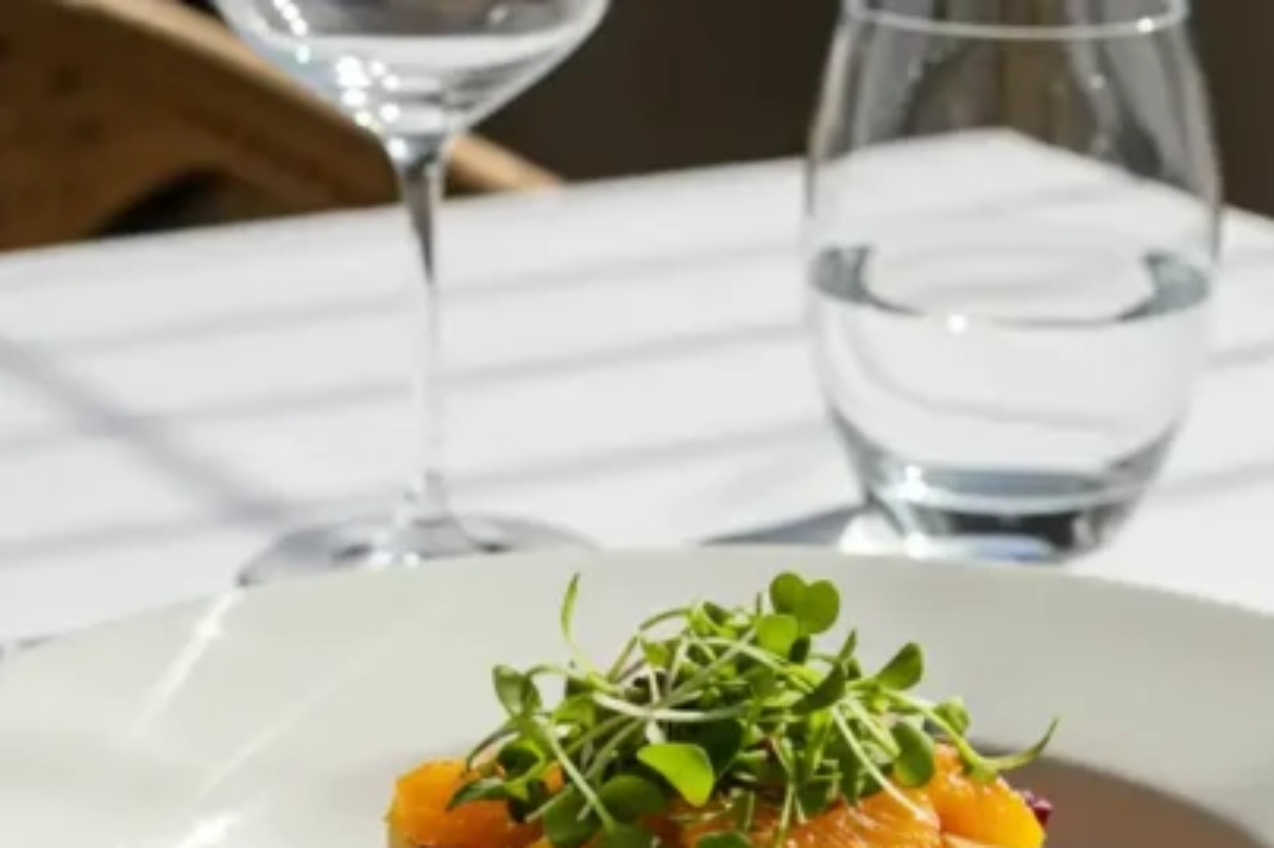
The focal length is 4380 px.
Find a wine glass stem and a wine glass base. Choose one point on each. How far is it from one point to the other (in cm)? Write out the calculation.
Wine glass stem: pixel (427, 370), depth: about 84.9 cm
Wine glass base: pixel (395, 546), depth: about 84.8 cm
Offset in the image plane: about 3.5 cm
Depth offset = 84.9 - 84.8 = 0.1 cm
Straight-line distance = sqrt(offset in the image plane^2 + depth offset^2) = sqrt(3.5^2 + 0.1^2) = 3.5 cm
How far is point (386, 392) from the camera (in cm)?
97.4
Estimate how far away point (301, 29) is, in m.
0.794
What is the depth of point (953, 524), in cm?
83.2
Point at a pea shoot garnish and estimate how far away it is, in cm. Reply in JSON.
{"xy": [714, 745], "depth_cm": 62.8}
